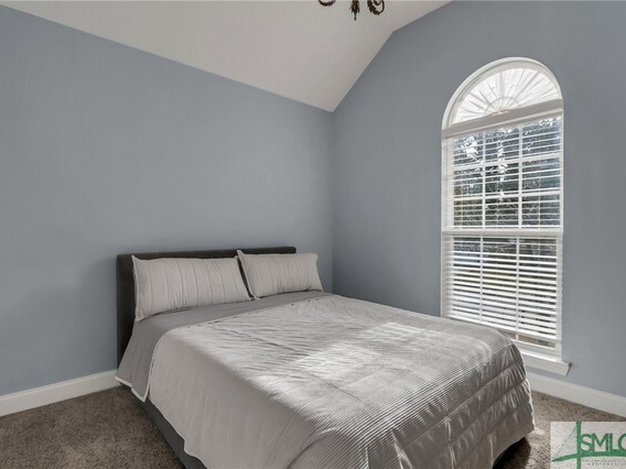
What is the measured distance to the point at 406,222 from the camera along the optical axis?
3328 millimetres

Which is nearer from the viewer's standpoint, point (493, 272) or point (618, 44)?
point (618, 44)

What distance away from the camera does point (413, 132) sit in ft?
10.6

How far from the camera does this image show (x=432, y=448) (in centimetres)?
120

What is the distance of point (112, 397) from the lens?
2380 mm

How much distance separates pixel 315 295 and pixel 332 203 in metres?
1.47

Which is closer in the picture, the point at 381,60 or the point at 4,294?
the point at 4,294

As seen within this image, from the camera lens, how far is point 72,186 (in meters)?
2.37

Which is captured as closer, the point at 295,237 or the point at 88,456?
the point at 88,456

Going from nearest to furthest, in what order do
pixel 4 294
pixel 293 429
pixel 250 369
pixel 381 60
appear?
pixel 293 429 < pixel 250 369 < pixel 4 294 < pixel 381 60

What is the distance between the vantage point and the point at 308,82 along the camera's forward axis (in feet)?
11.5

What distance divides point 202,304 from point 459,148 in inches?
98.1

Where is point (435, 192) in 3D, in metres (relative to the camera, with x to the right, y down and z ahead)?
(1.10, -0.38, 3.10)

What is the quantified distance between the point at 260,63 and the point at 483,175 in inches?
85.8

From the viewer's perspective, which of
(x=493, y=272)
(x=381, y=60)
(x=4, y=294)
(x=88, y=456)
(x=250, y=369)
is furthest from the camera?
(x=381, y=60)

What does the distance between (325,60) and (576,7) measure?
6.41 feet

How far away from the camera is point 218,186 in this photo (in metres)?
3.11

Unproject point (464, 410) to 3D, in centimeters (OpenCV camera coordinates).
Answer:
(61, 71, 140)

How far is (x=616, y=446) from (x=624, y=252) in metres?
1.12

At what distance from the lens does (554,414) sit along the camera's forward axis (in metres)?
2.18

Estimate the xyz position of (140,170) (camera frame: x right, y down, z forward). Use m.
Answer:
(-1.33, -0.50, 2.66)

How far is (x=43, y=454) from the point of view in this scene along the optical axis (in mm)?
1780

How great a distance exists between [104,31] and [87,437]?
104 inches
